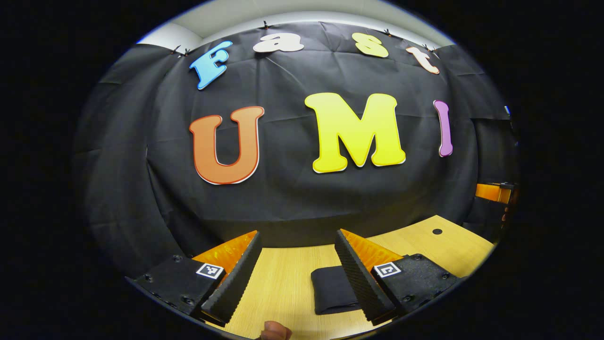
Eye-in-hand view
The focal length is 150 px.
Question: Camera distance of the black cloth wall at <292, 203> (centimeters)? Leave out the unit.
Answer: 48.5

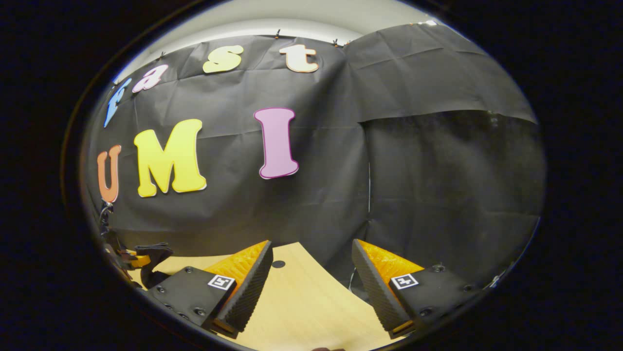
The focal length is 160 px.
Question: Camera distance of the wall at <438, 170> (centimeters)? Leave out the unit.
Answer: 48.6

